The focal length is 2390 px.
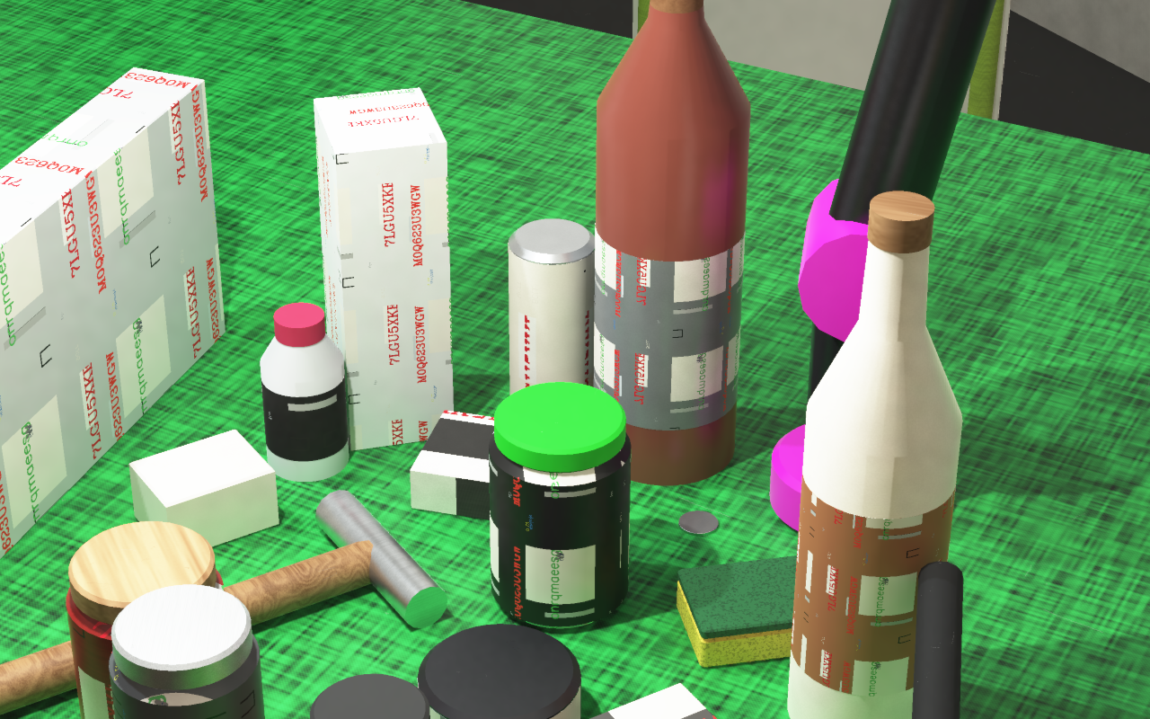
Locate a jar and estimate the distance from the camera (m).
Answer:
[185, 657], 1.074 m

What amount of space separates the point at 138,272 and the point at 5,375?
0.484 feet

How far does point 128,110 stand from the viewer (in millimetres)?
1459

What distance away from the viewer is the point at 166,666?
1.07 m

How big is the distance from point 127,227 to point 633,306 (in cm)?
31.4

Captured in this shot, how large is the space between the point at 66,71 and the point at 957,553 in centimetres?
92.0

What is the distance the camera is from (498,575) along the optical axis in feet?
4.34

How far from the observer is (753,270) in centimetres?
167.2

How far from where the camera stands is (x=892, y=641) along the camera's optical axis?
1.20 metres

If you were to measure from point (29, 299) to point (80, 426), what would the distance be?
11.2 centimetres

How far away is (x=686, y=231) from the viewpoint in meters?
1.35

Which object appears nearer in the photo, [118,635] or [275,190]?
[118,635]

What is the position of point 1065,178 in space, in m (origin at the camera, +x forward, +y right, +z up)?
(1.795, 0.369, 0.136)

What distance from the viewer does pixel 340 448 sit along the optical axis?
4.749ft

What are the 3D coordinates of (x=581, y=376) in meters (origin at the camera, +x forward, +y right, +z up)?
(1.461, 0.004, -0.010)

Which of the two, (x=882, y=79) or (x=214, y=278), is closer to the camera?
(x=882, y=79)

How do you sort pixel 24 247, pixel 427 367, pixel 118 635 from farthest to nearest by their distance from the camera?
pixel 427 367
pixel 24 247
pixel 118 635

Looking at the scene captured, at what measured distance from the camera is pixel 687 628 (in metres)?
1.32

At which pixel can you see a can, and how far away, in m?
(551, 304), 1.427 m
